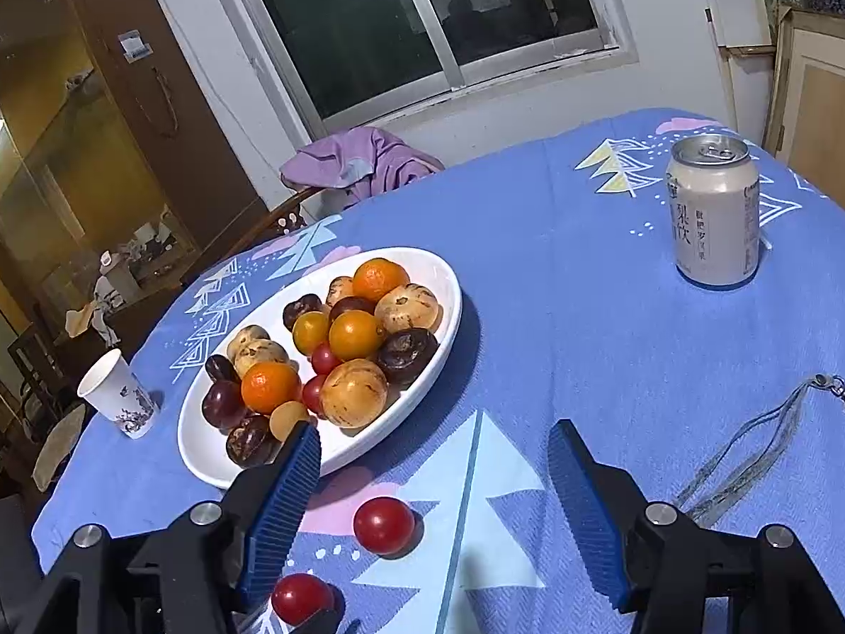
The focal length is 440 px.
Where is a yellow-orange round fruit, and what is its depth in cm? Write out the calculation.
Position in the image: (376, 276)
Opposite edges: (354, 293), (398, 264)
Span in pixels = √((398 − 354)² + (293 − 264)²) = 53 px
True span ≈ 4.2 cm
Distance from the camera = focal length × true span ÷ span in pixels = 440 × 4.2 ÷ 53 = 34.9 cm
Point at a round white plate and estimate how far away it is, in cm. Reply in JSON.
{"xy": [199, 442], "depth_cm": 29.9}
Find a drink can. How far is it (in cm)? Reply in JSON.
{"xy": [710, 173], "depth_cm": 21.0}
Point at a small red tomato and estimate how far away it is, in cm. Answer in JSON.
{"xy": [384, 522], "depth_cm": 19.5}
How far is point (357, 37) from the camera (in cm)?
126.2
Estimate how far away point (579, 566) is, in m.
0.163
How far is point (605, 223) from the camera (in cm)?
36.1
